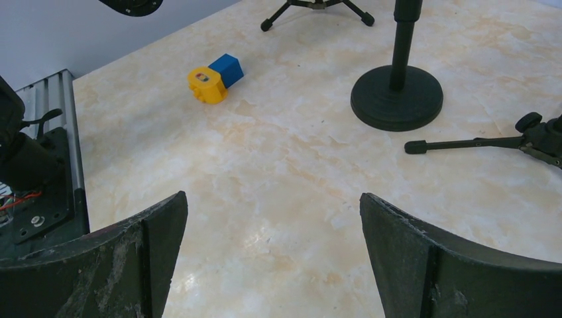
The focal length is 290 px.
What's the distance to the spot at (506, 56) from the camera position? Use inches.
~14.8 inches.
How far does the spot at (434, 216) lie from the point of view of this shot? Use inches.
~10.7 inches.
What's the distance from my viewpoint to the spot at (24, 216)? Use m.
~0.356 meters.
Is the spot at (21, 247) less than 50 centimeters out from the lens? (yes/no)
Yes.
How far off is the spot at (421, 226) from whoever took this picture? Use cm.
~10.0 centimeters.
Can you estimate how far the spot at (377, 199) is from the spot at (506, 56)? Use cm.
~38.7 centimeters.
